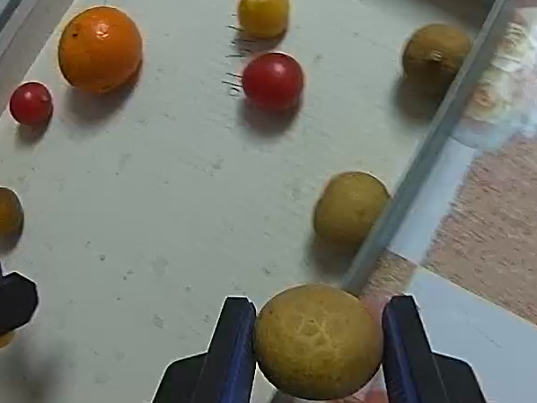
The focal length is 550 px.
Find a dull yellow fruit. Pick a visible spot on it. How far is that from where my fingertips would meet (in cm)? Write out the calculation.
Where the fingertips would meet: pixel (320, 328), depth ≈ 12.9 cm
Dull yellow fruit: pixel (317, 343), depth ≈ 10.5 cm
Forward = object depth − fingertip depth = 10.5 − 12.9 = -2.4 cm
Right of the fingertips ≈ -0.1 cm
Down from the fingertips ≈ -0.4 cm
Distance = √(forward² + right² + down²) = √((-2.4)² + (-0.1)² + (-0.4)²) = 2.4 cm
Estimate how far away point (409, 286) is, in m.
0.189
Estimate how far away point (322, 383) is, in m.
0.106
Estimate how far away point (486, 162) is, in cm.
19.3
